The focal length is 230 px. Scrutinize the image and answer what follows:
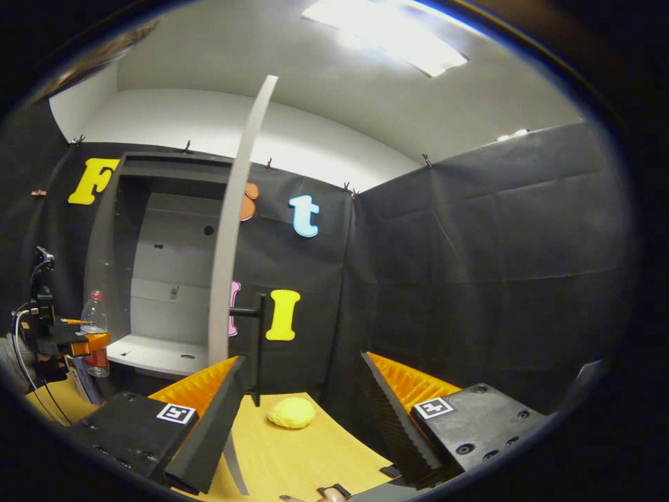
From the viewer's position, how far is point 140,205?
553 mm

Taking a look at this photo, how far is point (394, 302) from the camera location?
0.917 m

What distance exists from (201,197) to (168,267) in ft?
1.090

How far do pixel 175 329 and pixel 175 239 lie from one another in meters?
0.377

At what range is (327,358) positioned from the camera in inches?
41.00

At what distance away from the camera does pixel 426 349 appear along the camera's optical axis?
0.729m

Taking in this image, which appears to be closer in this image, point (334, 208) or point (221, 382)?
point (221, 382)

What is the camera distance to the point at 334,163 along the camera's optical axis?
160.0cm

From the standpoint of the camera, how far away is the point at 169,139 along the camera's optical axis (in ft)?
3.414

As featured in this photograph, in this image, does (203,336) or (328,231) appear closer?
(203,336)

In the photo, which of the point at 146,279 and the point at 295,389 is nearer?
the point at 146,279

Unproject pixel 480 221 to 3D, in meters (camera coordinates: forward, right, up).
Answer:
(0.711, 0.562, 0.128)

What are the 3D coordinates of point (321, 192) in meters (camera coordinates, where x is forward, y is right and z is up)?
(1.240, -0.067, 0.383)

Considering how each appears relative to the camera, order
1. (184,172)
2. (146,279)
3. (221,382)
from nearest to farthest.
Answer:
(221,382)
(184,172)
(146,279)

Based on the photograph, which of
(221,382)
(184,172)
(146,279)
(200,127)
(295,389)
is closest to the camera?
(221,382)

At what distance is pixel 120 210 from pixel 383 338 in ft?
3.697

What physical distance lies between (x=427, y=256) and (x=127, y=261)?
3.687ft

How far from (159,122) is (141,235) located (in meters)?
1.254

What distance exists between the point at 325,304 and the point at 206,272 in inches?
24.12

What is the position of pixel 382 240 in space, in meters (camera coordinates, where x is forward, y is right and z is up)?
(1.065, 0.237, 0.059)

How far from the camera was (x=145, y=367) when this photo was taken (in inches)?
13.24

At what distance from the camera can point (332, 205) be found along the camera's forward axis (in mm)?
1253

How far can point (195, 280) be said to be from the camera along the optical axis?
671 mm
